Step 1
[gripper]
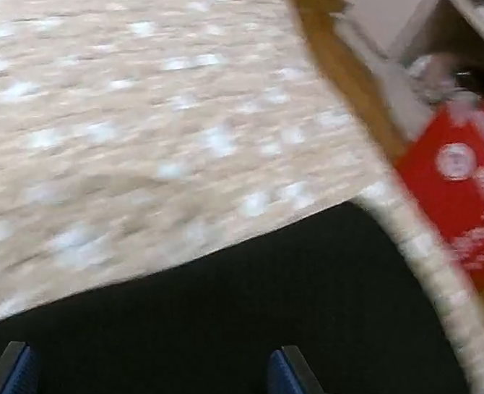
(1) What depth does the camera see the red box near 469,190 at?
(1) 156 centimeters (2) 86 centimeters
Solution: 2
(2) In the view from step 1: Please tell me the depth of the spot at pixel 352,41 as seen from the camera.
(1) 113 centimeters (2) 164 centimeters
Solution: 2
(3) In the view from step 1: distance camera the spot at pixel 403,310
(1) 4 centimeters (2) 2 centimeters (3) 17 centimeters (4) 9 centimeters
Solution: 3
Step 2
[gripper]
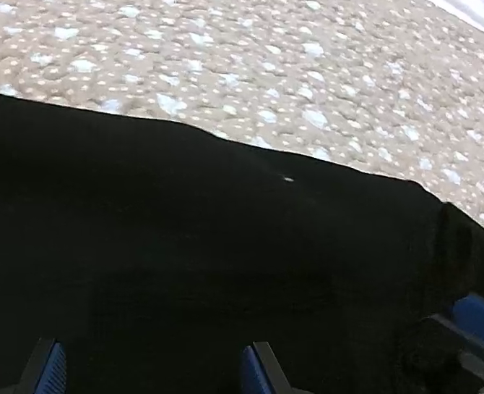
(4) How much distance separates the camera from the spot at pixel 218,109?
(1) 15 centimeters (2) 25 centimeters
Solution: 2
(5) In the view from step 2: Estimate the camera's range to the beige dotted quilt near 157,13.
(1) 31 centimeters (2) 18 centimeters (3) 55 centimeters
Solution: 1
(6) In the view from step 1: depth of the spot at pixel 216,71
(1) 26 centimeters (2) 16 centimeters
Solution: 1
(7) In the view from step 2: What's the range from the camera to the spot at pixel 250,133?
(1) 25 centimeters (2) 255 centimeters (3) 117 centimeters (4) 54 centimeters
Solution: 1
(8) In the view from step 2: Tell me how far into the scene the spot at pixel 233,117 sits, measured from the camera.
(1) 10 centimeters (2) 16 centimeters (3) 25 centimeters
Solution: 3
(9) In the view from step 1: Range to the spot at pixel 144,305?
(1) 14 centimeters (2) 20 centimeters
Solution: 1
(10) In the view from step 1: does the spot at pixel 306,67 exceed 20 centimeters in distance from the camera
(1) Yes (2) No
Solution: 1
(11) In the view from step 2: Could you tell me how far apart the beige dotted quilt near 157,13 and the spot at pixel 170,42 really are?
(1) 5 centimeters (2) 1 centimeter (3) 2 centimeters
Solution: 1
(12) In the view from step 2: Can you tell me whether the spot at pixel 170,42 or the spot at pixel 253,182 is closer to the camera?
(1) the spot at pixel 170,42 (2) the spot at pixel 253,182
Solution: 2
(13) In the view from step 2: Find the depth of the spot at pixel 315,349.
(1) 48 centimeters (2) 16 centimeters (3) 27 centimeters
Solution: 2
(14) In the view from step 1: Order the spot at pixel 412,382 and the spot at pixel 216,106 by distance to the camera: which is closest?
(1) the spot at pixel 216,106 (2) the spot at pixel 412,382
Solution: 2
